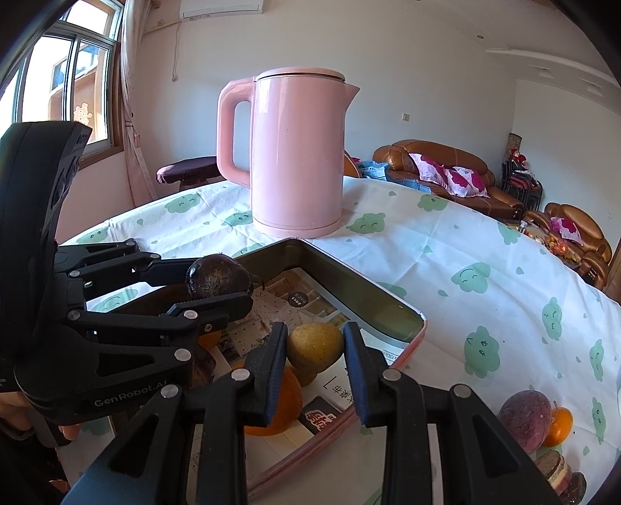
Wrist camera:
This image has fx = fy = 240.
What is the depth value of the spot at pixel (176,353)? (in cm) 8.0 centimeters
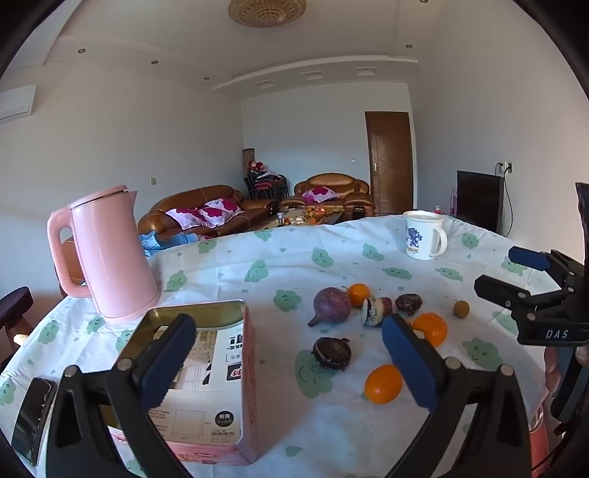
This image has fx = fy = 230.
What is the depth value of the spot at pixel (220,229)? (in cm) 248.3 centimeters
